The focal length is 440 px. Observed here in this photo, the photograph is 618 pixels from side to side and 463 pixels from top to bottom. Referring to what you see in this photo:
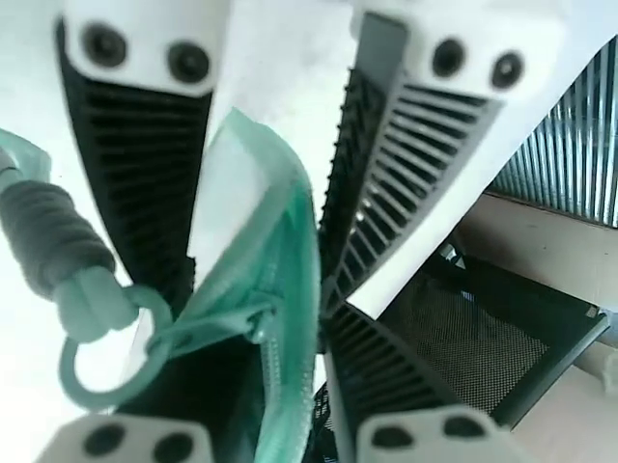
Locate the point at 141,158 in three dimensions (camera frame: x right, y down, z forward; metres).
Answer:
(-0.034, -0.014, 0.092)

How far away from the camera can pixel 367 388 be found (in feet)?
0.300

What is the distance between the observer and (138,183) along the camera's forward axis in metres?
0.095

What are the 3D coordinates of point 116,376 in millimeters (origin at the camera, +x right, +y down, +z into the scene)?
(-167, 136, 393)

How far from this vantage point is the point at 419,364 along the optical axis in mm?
97

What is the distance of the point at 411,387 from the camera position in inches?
3.58

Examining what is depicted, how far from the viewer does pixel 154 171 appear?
0.309 ft

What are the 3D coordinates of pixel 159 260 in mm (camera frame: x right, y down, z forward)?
(-36, 9, 110)

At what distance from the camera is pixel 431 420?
0.261 feet

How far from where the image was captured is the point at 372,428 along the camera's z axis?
77 mm

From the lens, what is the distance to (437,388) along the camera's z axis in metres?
0.090

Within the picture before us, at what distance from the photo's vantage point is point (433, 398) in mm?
88

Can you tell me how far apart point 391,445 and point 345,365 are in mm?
26
